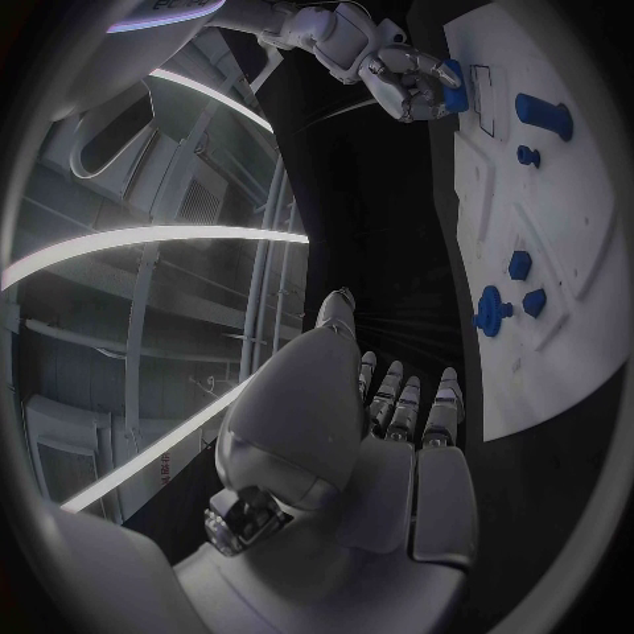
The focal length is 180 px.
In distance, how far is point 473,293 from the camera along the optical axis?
0.251m

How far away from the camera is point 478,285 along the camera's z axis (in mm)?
226

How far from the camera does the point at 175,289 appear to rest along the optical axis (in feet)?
6.015

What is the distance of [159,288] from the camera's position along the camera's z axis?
162.2 cm

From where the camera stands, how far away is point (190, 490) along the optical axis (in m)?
0.571

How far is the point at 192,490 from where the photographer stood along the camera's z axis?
57.4cm

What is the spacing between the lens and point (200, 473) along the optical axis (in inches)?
26.09

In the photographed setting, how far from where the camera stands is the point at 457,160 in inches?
8.34

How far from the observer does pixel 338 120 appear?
100.0 cm
